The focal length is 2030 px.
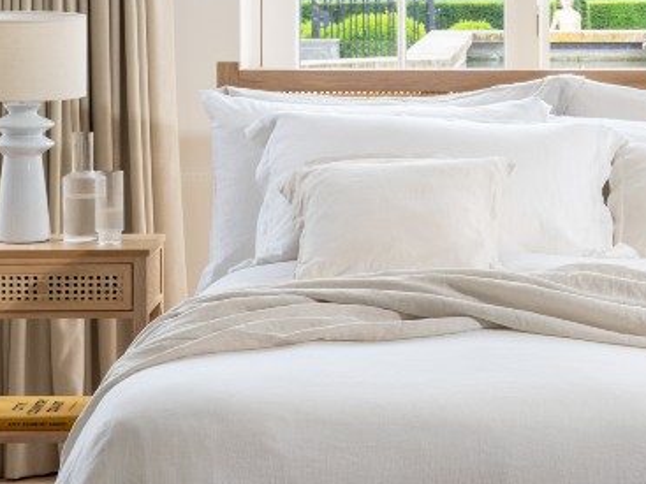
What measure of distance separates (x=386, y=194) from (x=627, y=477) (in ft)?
4.54

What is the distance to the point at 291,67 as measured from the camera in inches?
227

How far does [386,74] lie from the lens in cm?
538

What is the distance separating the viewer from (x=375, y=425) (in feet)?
10.2

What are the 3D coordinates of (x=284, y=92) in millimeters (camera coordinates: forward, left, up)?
(5365, 98, 392)

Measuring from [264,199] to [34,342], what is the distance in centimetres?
116

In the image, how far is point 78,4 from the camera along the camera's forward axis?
18.2 ft

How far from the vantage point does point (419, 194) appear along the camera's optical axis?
14.0 feet

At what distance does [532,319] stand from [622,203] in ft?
3.46

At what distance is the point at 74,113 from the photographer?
219 inches

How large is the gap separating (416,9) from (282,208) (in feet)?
4.54

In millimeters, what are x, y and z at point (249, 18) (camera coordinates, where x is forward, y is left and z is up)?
(5742, 203, 626)

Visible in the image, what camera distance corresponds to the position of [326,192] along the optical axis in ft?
14.3

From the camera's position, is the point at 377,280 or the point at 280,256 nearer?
the point at 377,280

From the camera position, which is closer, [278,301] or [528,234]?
[278,301]

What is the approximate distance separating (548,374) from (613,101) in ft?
6.39

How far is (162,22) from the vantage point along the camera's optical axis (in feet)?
18.2

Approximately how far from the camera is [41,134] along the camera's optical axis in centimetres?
524

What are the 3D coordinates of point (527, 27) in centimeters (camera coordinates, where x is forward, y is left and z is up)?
(574, -58, 61)

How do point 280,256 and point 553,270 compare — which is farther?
point 280,256

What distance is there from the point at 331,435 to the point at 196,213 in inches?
105
